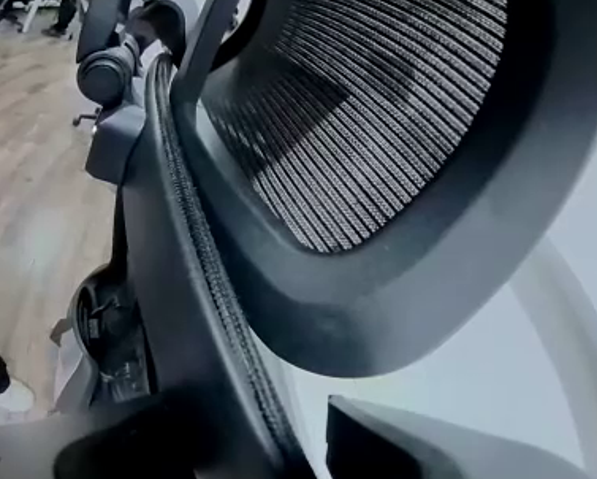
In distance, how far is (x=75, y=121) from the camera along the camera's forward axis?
4.262ft

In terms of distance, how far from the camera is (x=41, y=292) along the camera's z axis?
620 mm

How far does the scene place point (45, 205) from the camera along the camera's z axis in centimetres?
82.2

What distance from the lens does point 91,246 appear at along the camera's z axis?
0.94m

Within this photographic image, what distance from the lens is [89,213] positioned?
1.03 metres
